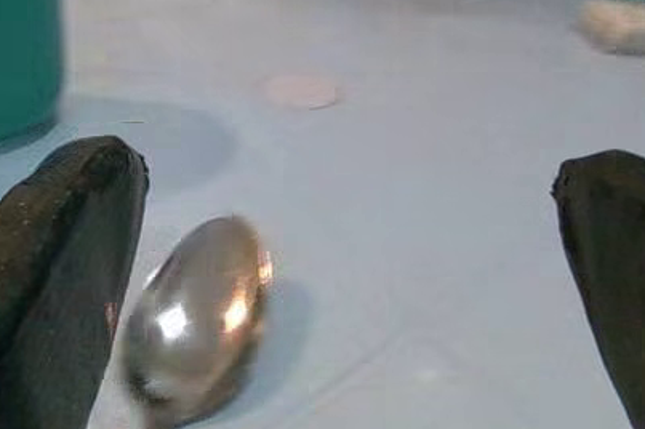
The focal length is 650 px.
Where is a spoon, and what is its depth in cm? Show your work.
Position in the image: (192, 336)
Opposite edges: (123, 359), (243, 381)
Size in the image = √((243 - 123)² + (381 - 359)²) = 122 px
True size ≈ 3.3 cm
Distance = focal length × true size / size in the image = 650 × 3.3 / 122 = 17.6 cm
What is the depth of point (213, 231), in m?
0.207
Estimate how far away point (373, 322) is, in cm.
21.2
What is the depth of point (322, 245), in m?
0.244
